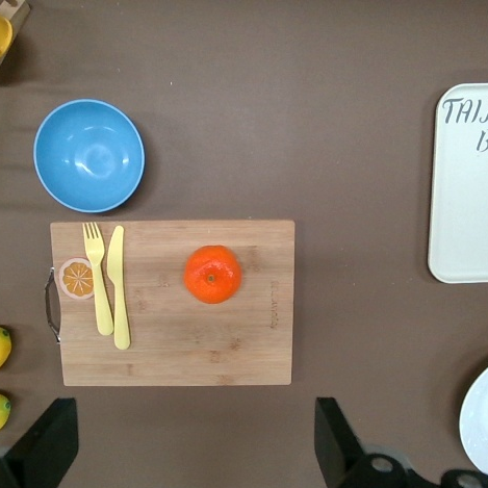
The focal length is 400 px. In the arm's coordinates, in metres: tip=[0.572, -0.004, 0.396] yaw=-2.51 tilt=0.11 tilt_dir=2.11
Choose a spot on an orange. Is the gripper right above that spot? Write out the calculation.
Orange: at (213, 273)
Spot straight below the gripper: (217, 248)
Gap right in the image ≈ -0.004 m
Gap up in the image ≈ -0.026 m
Image right, in the arm's axes = (cos(yaw), sin(yaw)) = (cos(-2.51), sin(-2.51)) = (-0.807, -0.590)
Image up, in the arm's axes = (-sin(yaw), cos(yaw)) = (0.590, -0.807)
Move = gap right × image right + gap up × image up = -0.004 × (-0.807, -0.590) + (-0.026) × (0.590, -0.807) = (-0.012, 0.023) m
Goal = tip + move = (0.572, -0.004) + (-0.012, 0.023) = (0.560, 0.019) m
Length of the move = √((-0.012)² + 0.023²) = 0.026 m
Lined up (within 0.02 m)? 0.026 ≥ 0.02, so no
